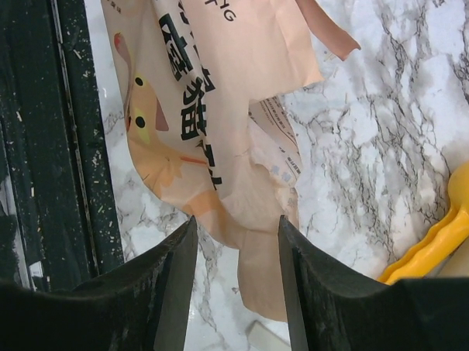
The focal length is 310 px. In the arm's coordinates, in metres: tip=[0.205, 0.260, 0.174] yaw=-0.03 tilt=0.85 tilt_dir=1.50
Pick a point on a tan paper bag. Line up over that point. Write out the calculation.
Tan paper bag: pixel (204, 66)
Spot straight below the gripper: (237, 223)
Gap right in the image ≈ -0.015 m
Gap up in the image ≈ 0.080 m
Image right, in the arm's axes = (cos(yaw), sin(yaw)) = (cos(-0.03), sin(-0.03)) = (1.000, -0.030)
Image up, in the arm's axes = (-sin(yaw), cos(yaw)) = (0.030, 1.000)
Move = gap right · image right + gap up · image up = -0.015 · (1.000, -0.030) + 0.080 · (0.030, 1.000) = (-0.013, 0.080) m
Goal = tip + move = (0.205, 0.260) + (-0.013, 0.080) = (0.192, 0.340) m
Length of the move = √((-0.013)² + 0.080²) = 0.081 m
Lined up already (within 0.02 m)? 0.081 ≥ 0.02, so no
